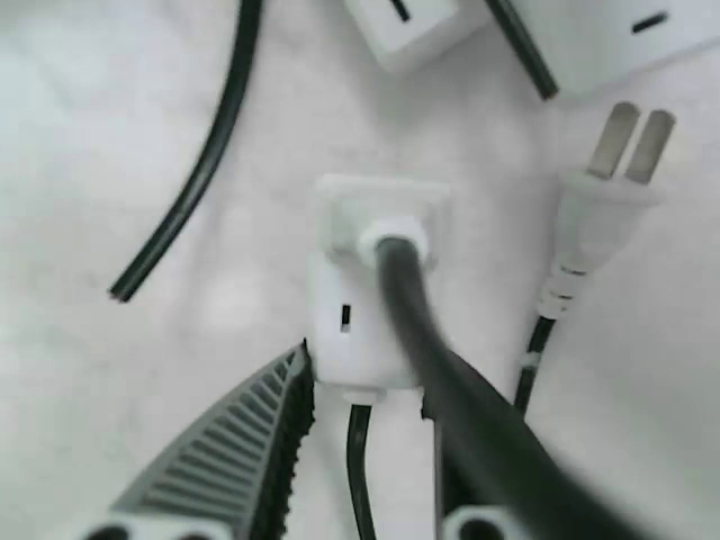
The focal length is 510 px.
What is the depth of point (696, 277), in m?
0.13
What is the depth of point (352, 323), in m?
0.10
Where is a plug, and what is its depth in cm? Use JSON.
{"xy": [601, 213], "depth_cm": 12.8}
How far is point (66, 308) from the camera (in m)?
0.15
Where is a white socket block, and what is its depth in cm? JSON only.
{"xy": [358, 357], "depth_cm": 10.7}
